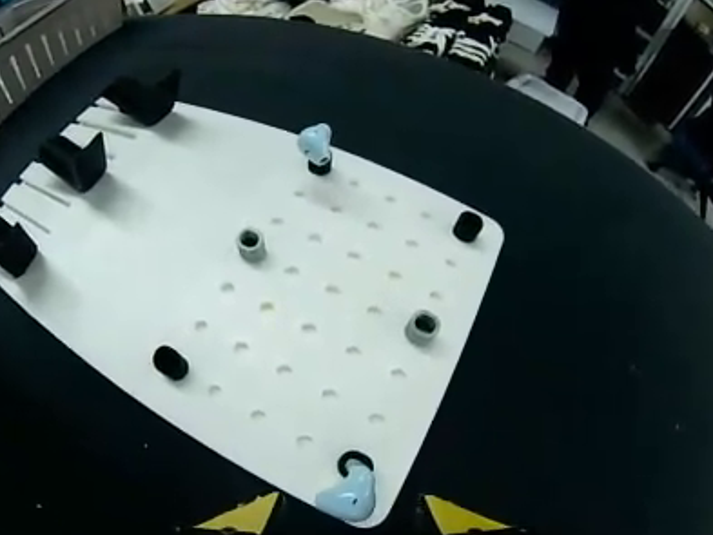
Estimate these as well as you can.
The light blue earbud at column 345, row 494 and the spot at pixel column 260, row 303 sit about 8.7 centimetres from each other.
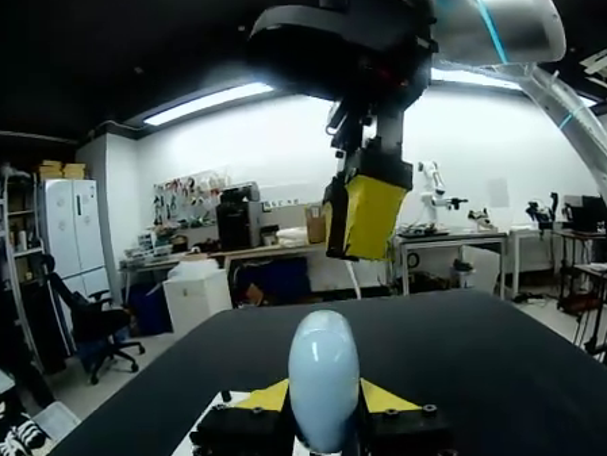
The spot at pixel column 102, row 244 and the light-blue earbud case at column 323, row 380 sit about 384.3 centimetres from each other.
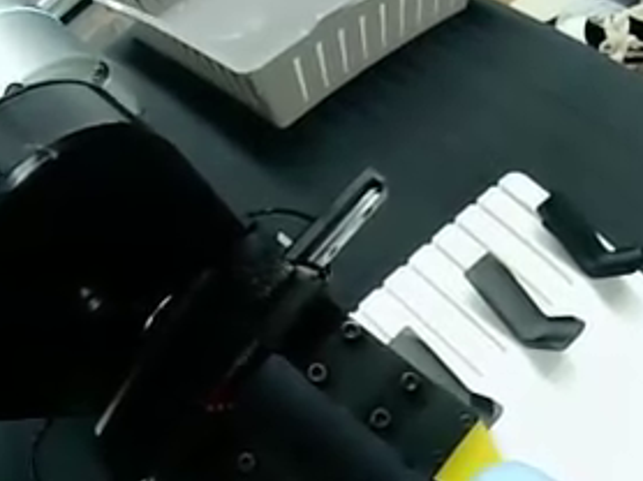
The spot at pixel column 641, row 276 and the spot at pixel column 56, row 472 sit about 41.9 centimetres from each other.
